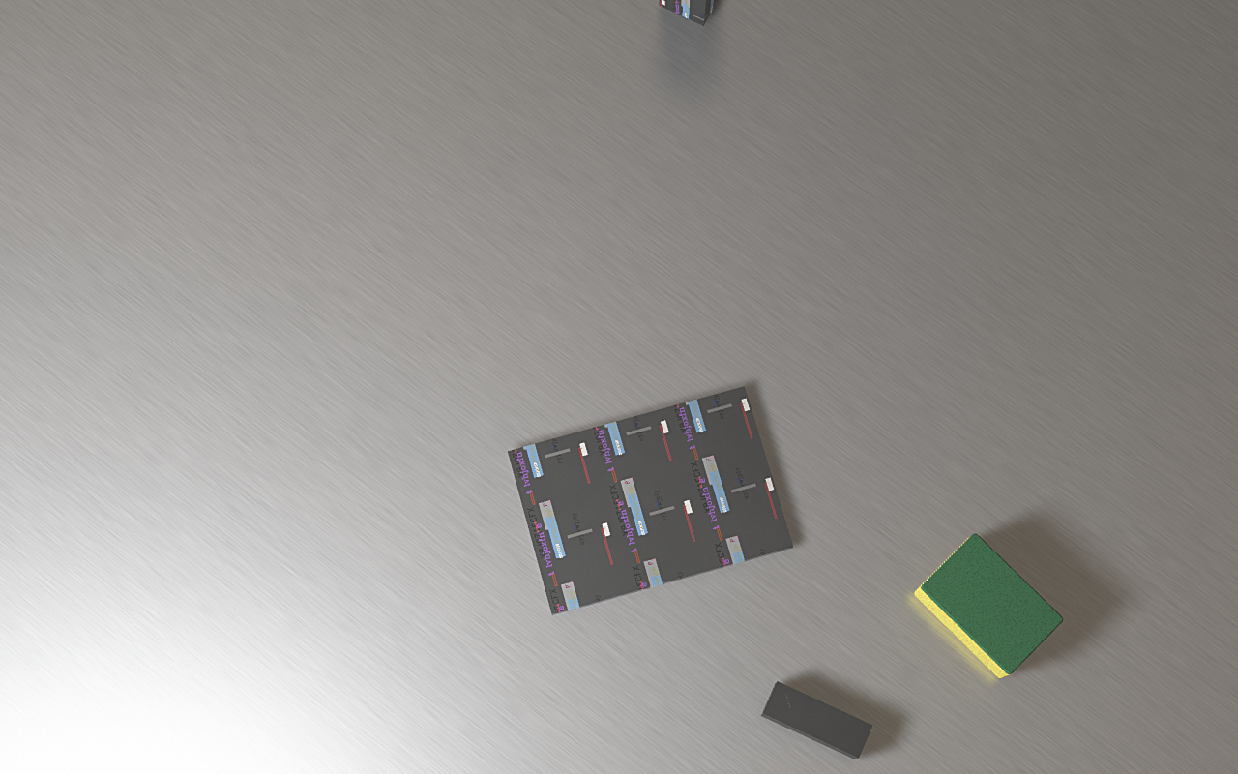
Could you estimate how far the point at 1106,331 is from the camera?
60.94 inches

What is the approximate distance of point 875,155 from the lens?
62.42 inches

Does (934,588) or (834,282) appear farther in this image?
(834,282)

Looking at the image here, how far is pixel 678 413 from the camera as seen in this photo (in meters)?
1.524

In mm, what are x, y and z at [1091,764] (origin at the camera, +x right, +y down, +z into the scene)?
(363, 291, 1466)

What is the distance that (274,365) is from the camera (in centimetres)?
154.6

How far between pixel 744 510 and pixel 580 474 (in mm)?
132

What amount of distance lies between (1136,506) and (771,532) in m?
0.292

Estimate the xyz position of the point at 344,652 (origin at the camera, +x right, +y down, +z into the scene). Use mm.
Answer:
(-214, 208, 1490)

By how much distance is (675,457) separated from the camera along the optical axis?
1.516 meters

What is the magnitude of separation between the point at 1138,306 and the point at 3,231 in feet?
3.066

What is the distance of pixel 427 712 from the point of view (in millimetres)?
1478

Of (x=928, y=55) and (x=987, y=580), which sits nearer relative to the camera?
(x=987, y=580)

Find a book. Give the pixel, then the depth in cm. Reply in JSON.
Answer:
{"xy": [649, 500], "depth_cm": 150.8}

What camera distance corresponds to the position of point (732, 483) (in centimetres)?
151.1

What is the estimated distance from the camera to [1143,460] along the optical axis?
152.2 cm
